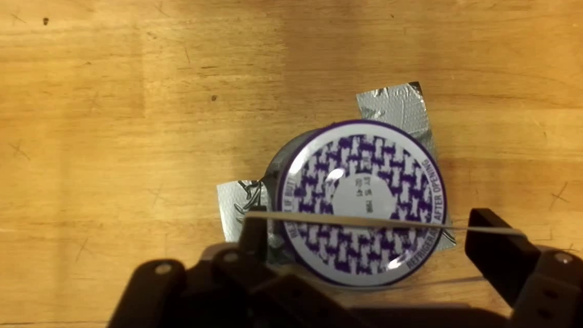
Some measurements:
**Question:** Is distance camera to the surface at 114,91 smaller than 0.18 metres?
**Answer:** No

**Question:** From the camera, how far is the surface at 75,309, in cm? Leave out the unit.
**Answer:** 27.7

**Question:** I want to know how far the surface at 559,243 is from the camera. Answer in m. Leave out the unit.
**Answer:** 0.274

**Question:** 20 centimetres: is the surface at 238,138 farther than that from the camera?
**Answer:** Yes

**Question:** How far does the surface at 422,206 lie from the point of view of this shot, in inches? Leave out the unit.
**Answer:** 5.7

